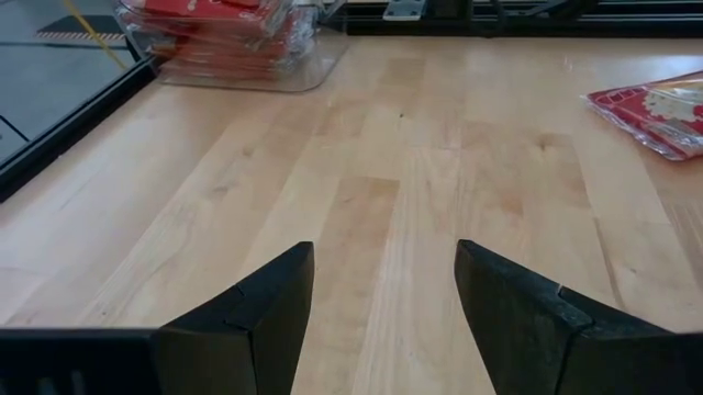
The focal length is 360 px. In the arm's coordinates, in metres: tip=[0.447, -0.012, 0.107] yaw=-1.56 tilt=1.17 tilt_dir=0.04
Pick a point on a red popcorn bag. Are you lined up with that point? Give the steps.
Red popcorn bag: pixel (655, 109)
Where the gripper would land if lowered straight down: (390, 391)
Error right in the picture ≈ 0.240 m
Error up in the picture ≈ 0.207 m
Picture right, in the arm's axes = (cos(yaw), sin(yaw)) = (cos(-1.56), sin(-1.56)) = (0.011, -1.000)
Picture up, in the arm's axes = (-sin(yaw), cos(yaw)) = (1.000, 0.011)
Move = error right × picture right + error up × picture up = 0.240 × (0.011, -1.000) + 0.207 × (1.000, 0.011) = (0.210, -0.238) m
Goal = tip + move = (0.447, -0.012) + (0.210, -0.238) = (0.657, -0.250) m
Length of the move = √(0.210² + (-0.238)²) = 0.317 m
Lined up (within 0.02 m)? 0.317 ≥ 0.02, so no
